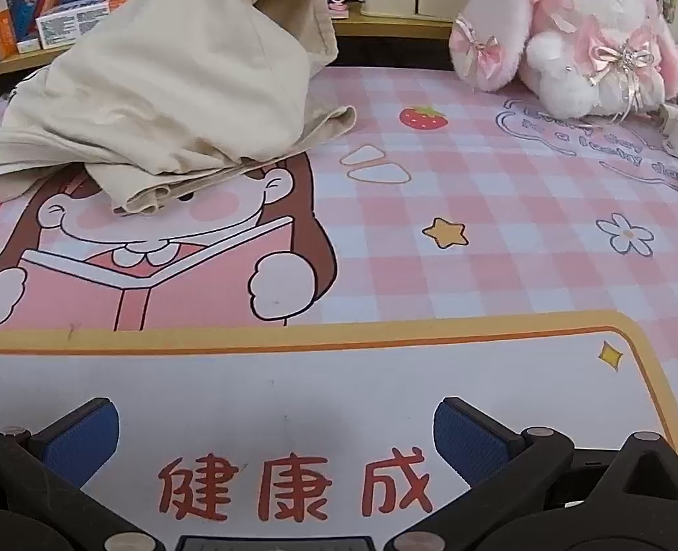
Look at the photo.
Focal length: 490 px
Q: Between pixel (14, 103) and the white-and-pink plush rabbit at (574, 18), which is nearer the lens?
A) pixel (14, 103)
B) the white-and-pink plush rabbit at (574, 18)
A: A
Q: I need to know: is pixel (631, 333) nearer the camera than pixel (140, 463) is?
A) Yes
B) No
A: B
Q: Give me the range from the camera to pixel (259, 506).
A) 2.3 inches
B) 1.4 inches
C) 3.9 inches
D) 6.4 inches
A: D
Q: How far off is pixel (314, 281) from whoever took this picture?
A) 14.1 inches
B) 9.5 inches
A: B
